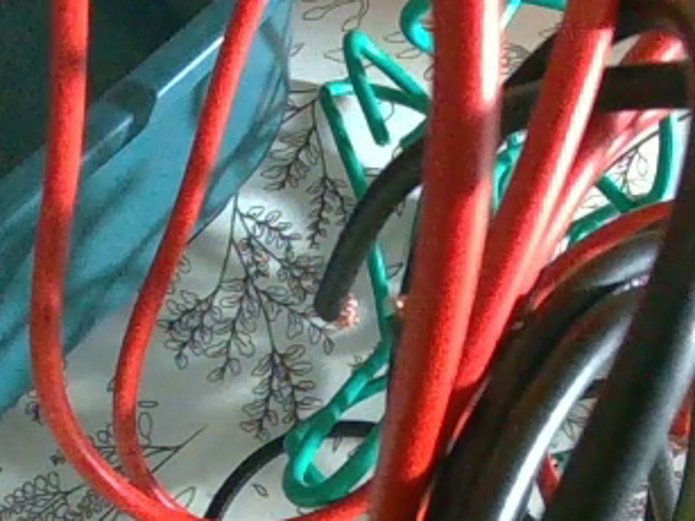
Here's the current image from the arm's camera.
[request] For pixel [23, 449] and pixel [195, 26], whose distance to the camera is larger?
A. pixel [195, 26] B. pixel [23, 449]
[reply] B. pixel [23, 449]
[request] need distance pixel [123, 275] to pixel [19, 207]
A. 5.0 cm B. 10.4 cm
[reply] A. 5.0 cm
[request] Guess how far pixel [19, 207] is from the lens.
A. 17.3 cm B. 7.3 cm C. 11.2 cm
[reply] C. 11.2 cm
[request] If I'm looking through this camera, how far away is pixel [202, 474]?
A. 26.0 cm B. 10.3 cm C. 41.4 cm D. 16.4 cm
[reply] D. 16.4 cm
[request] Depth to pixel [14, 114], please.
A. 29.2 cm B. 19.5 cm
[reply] B. 19.5 cm
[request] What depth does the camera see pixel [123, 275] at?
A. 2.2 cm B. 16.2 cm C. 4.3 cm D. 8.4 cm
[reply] B. 16.2 cm
